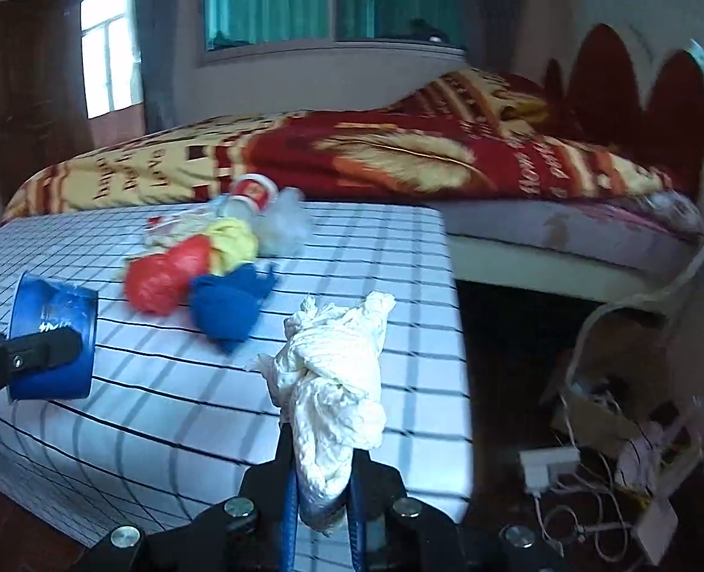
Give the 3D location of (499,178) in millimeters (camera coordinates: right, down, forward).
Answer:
(276, -206, 636)

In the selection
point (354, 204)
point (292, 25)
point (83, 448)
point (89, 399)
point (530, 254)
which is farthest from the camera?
point (292, 25)

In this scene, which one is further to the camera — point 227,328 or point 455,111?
point 455,111

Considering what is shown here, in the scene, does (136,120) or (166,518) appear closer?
(166,518)

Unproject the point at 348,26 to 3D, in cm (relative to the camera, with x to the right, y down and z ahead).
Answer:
(2.0, -155.6, 181.9)

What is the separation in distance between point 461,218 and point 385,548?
2.253ft

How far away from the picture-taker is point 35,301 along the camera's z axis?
0.467 ft

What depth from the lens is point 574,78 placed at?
4.098ft

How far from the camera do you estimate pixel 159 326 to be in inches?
12.21

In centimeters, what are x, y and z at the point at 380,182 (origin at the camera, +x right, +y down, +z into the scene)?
(5.3, -18.8, 65.2)

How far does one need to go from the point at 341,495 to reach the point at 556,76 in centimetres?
206.8

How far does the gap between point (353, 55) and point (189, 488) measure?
7.225ft

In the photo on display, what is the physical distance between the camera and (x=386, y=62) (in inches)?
72.09

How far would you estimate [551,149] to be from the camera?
655mm

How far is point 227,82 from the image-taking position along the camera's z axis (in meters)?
1.961

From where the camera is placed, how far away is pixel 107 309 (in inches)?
13.37

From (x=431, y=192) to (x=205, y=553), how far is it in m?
0.664

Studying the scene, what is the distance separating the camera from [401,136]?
27.79 inches

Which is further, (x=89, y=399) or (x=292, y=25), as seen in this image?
(x=292, y=25)

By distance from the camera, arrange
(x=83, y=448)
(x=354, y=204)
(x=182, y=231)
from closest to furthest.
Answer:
1. (x=83, y=448)
2. (x=182, y=231)
3. (x=354, y=204)

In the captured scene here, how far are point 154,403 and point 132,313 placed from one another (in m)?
0.147

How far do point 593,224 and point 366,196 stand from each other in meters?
0.471

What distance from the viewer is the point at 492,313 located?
1.106m
